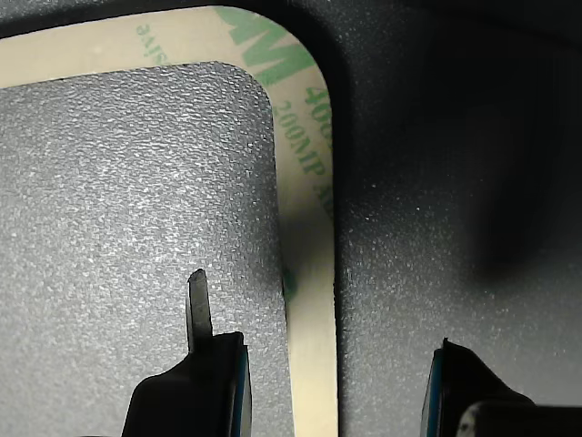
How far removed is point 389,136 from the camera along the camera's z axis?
0.403ft

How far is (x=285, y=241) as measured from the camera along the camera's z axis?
0.431ft

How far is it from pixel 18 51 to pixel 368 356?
108 millimetres

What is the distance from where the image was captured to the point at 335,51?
11.6 centimetres

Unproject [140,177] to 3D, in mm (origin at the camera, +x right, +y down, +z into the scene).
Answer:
(-34, -12, 130)

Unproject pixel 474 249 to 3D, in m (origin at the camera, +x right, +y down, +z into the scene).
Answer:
(0.038, 0.004, 0.133)

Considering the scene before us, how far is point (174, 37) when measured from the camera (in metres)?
0.114

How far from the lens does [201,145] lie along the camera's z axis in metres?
0.126

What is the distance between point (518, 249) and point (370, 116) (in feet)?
0.149

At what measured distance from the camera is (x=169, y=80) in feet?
0.394

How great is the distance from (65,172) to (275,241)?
0.049 m

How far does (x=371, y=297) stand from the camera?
14.0 cm

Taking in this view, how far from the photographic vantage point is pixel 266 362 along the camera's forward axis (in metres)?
0.150

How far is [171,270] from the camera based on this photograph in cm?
13.9

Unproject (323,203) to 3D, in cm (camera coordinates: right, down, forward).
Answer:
(0.4, -0.6, 12.7)

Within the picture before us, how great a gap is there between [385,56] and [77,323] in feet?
0.321

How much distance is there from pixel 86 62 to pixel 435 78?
2.76 inches
